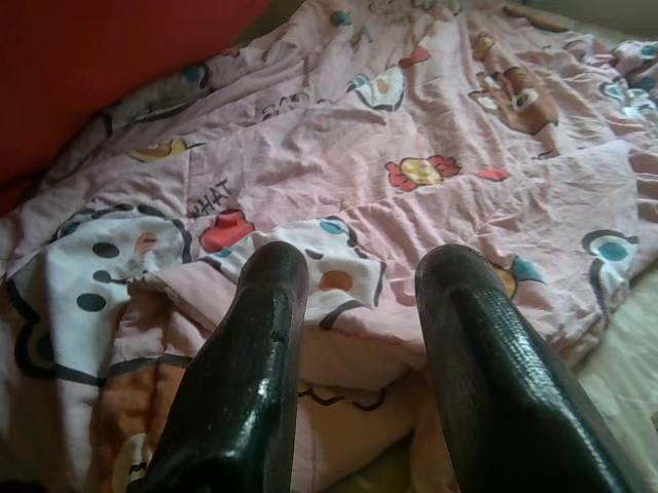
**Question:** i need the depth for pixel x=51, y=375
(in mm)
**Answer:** 304 millimetres

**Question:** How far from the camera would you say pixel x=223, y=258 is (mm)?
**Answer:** 361 millimetres

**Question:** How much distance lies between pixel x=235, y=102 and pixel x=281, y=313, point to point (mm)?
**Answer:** 538 millimetres

